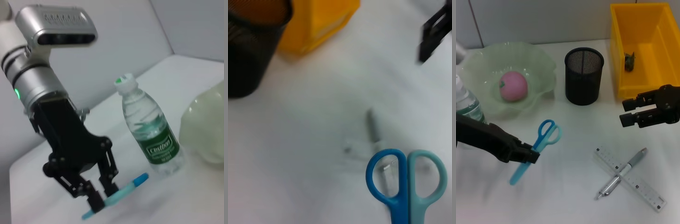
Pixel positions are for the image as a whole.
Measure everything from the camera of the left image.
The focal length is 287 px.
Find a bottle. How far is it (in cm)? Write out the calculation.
Pixel: (150, 131)
Edges: (120, 76), (175, 171)
Size in pixels = sqrt((175 - 120)^2 + (171 - 76)^2) = 110 px
Actual size: about 18.1 cm
Depth = focal length * actual size / size in pixels = 287 * 18.1 / 110 = 47.2 cm
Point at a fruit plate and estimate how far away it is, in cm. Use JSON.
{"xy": [204, 133], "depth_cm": 48.8}
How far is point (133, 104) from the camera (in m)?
0.431
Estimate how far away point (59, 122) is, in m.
0.350
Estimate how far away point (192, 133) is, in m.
0.473
